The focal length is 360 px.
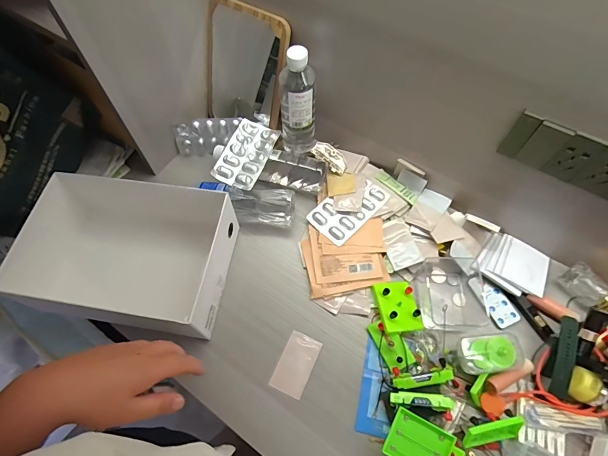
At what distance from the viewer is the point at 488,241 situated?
24.60 inches

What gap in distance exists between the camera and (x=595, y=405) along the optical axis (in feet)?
1.65

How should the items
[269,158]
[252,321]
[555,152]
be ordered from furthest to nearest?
1. [269,158]
2. [252,321]
3. [555,152]

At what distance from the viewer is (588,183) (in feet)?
1.57

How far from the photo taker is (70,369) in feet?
1.02

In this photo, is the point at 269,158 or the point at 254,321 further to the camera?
the point at 269,158

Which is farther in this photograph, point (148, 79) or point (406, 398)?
point (148, 79)

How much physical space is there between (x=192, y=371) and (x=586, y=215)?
63.0cm

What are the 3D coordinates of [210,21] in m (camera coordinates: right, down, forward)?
(-0.161, -0.355, 0.615)

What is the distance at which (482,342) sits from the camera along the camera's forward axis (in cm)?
51.2

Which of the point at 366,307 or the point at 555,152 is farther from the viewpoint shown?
the point at 366,307

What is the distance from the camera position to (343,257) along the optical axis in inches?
23.78

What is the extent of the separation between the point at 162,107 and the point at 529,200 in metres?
0.65

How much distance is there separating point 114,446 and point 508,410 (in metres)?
0.48

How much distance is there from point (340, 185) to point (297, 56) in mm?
228

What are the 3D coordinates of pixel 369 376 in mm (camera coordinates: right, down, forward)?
(94, 216, 530)

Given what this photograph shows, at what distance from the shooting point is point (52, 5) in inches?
15.75

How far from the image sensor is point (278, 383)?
526 millimetres

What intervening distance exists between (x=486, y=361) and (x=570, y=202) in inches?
11.95

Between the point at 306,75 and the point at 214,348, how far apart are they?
1.469ft

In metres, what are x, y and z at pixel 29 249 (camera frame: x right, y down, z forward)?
(-0.427, 0.034, 0.542)

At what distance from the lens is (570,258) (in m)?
0.62

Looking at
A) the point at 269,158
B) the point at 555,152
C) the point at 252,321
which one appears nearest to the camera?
the point at 555,152
